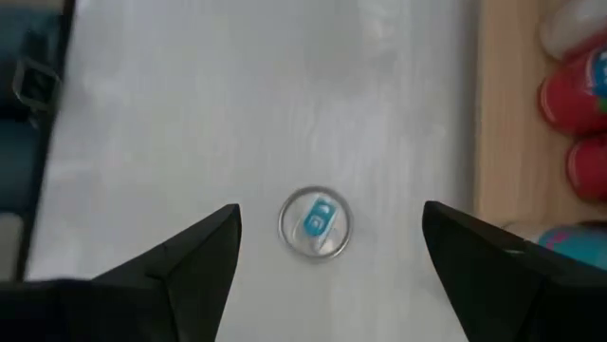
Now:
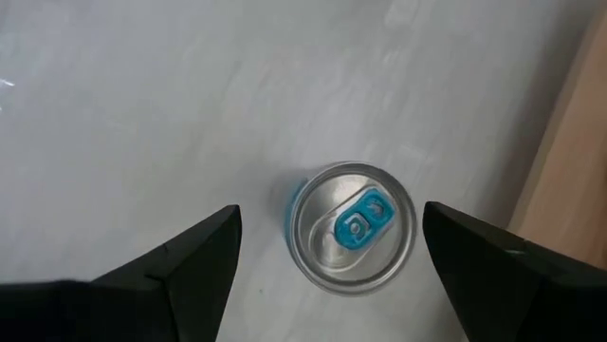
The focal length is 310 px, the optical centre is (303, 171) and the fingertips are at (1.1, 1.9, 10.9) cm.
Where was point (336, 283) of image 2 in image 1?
[315, 258]
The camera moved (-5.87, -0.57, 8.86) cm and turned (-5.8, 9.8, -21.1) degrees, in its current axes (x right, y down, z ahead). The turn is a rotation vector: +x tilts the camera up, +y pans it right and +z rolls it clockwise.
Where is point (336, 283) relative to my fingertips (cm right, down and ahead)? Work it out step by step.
In image 1: (315, 258)
Lens distortion: small
Without the rotation = (315, 258) rotated by (5.8, -9.8, 21.1) degrees = (237, 216)
Disparity in x = 237 − 336 = -99 px
Pixels from centre = 237 − 303 = -66 px
Depth = (focal length × move right − pixels from centre × move ahead) ÷ disparity = (310 × (-5.87) − (-66) × 8.86) ÷ (-99) = (-1819.7 − (-584.76)) ÷ (-99) = -1234.94 ÷ (-99) = 12.5 cm
Right of the camera = (x − centre x) × depth ÷ focal length = (336 − 303) × 12.5 ÷ 310 = 1.3 cm
Down from the camera = (y − centre y) × depth ÷ focal length = (283 − 171) × 12.5 ÷ 310 = 4.5 cm
Offset = (right, down, depth) − fingertips = (1.3, 4.5, 12.5) − (1.1, 1.9, 10.9) = (0.2, 2.6, 1.6) cm
Between the fingers? no
